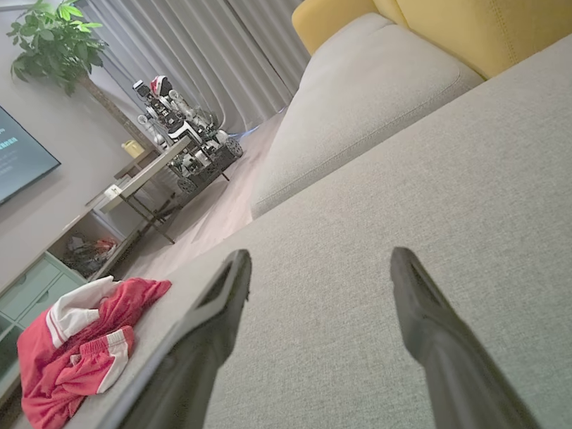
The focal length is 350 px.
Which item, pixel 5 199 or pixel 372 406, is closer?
pixel 372 406

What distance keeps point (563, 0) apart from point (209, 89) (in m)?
3.830

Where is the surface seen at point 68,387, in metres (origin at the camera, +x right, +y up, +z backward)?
(-0.276, -0.221, -0.471)

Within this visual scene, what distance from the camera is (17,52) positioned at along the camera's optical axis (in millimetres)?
3034

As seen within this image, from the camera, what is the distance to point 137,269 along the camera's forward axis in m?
2.516

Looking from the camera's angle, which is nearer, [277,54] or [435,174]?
[435,174]

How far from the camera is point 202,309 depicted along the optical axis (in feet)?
0.273

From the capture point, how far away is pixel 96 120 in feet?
11.000

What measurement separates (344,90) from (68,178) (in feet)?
8.951

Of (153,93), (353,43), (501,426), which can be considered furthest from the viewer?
(153,93)

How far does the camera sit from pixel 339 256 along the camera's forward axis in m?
0.331

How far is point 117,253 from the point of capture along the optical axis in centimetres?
266.8

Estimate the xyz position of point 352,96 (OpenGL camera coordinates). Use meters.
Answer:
(0.158, 0.278, -0.807)

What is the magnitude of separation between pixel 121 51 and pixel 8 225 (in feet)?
7.556

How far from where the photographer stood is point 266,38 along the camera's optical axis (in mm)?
3527

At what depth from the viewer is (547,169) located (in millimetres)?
244

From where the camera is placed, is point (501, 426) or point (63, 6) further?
point (63, 6)

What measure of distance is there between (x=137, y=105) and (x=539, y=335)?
169.02 inches

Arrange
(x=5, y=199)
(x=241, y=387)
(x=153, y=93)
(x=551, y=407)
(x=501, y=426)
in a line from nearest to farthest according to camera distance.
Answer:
1. (x=501, y=426)
2. (x=551, y=407)
3. (x=241, y=387)
4. (x=5, y=199)
5. (x=153, y=93)

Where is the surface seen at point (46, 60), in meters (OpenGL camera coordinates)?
(-2.059, 1.332, -3.083)

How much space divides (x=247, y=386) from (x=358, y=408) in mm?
105

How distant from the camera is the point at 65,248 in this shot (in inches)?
106.18

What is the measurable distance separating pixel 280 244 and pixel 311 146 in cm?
37.6
